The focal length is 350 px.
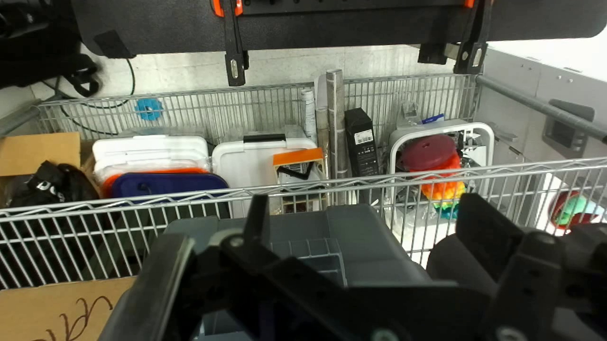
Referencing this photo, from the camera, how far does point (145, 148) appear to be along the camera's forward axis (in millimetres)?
905

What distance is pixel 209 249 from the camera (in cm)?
11.9

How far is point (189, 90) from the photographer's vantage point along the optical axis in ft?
3.62

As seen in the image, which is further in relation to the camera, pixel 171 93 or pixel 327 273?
pixel 171 93

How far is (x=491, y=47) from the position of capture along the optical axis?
41.14 inches

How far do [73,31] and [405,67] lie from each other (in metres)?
0.96

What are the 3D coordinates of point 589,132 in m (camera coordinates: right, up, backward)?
(0.600, 0.079, -0.729)

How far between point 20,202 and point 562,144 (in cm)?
133.0

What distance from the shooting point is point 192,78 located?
3.590 feet

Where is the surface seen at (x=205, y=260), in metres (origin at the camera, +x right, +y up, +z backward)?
(-0.032, -0.029, -0.113)

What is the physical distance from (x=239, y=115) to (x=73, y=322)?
74.6 cm

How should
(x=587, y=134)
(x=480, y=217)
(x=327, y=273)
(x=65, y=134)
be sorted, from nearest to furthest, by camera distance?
(x=480, y=217), (x=327, y=273), (x=587, y=134), (x=65, y=134)

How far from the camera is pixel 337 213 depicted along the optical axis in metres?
0.53

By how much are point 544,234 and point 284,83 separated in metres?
1.05

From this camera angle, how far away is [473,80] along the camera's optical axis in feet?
3.66

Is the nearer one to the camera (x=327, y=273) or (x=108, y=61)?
(x=327, y=273)

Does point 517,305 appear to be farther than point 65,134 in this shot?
No

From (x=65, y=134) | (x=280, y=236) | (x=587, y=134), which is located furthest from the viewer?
(x=65, y=134)

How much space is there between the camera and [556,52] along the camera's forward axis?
0.83 meters

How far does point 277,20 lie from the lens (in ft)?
1.24

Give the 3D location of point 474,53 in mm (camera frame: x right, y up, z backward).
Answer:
(185, 126, -374)

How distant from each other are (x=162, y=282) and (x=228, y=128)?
1.08 m

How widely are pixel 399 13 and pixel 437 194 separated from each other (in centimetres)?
73.8
